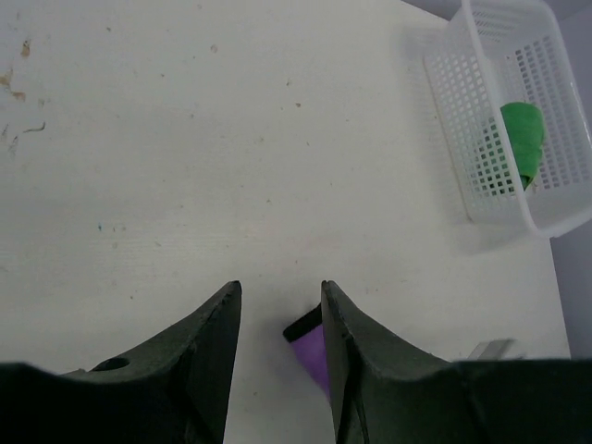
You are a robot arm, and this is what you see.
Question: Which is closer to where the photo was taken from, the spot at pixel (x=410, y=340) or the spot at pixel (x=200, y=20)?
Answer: spot at pixel (x=200, y=20)

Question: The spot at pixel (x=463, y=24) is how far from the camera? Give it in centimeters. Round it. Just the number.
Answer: 47

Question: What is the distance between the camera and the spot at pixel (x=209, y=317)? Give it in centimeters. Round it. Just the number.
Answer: 10

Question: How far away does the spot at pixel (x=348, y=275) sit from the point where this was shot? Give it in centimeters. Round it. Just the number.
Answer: 42

